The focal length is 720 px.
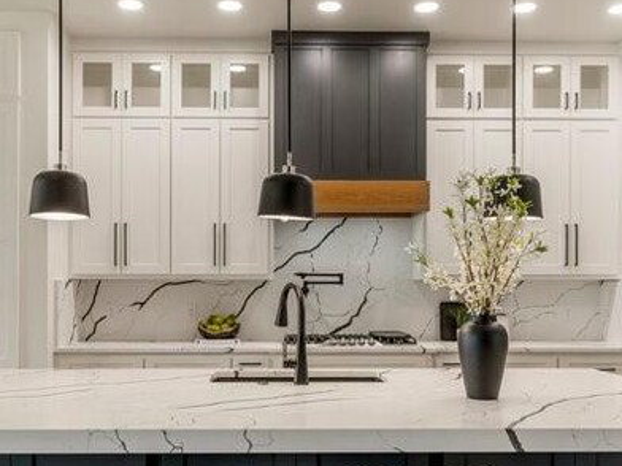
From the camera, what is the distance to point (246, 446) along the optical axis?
1847mm

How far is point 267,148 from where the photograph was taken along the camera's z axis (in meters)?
4.50

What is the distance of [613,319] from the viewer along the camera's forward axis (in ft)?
15.5

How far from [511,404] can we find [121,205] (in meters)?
2.93

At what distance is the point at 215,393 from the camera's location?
7.83 feet

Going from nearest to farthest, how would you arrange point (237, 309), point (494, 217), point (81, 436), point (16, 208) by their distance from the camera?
point (81, 436), point (494, 217), point (16, 208), point (237, 309)

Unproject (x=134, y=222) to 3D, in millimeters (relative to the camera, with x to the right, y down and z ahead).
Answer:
(-1093, -63, 4446)

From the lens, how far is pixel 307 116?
14.4 feet

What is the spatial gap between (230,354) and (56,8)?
218 centimetres

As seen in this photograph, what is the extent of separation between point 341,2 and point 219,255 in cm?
165

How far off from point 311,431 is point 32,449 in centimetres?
72

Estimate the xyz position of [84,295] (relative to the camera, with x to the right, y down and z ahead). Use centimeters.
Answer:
(-148, 41, 469)

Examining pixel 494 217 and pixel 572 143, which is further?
pixel 572 143

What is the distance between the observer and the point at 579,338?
15.9 ft

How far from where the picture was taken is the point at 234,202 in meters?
4.49

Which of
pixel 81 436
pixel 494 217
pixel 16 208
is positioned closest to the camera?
pixel 81 436

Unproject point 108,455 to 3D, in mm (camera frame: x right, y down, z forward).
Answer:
(-605, 666, 2144)

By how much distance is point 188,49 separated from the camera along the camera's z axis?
14.8 ft

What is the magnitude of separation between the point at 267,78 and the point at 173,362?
183cm

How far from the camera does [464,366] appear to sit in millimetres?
2357

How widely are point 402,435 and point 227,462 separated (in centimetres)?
58

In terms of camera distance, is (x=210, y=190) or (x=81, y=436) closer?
(x=81, y=436)
